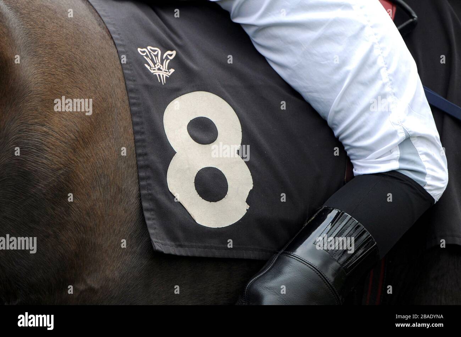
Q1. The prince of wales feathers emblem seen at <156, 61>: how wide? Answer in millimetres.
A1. about 63 millimetres

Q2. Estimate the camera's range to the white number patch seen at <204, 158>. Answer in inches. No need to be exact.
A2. about 42 inches

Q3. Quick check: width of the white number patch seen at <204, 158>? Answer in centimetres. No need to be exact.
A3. about 12 centimetres

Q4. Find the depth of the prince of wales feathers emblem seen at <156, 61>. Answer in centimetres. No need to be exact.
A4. about 109 centimetres

